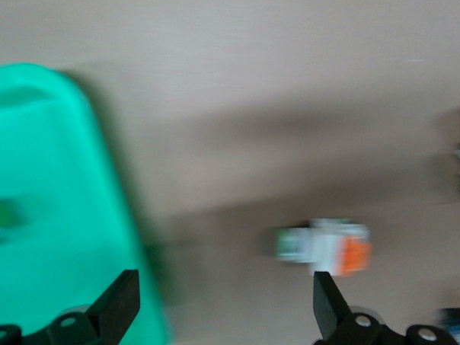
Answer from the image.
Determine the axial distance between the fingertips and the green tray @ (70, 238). 93 millimetres in the pointing direction.
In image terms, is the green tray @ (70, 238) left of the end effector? yes
